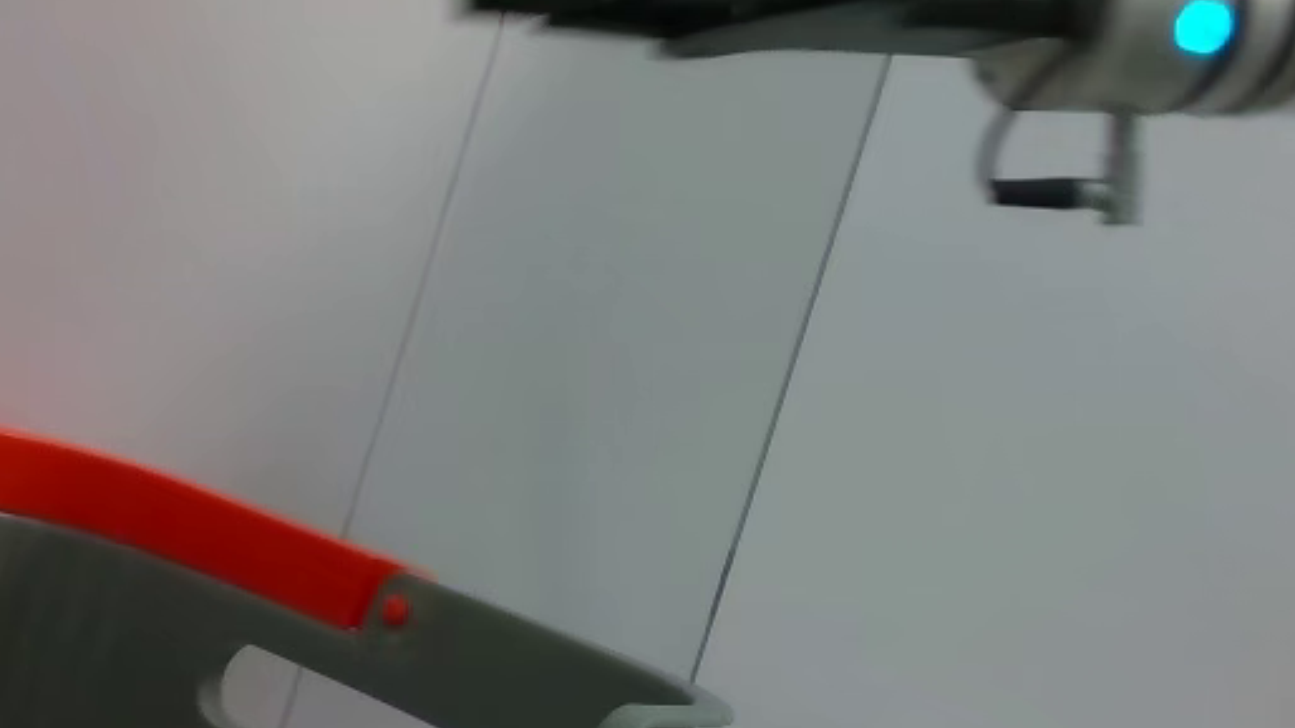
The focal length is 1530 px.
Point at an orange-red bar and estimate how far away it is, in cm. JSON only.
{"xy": [147, 520], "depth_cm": 46.7}
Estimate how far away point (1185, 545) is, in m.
0.863
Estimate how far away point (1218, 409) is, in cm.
86.1
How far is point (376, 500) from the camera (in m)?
0.636
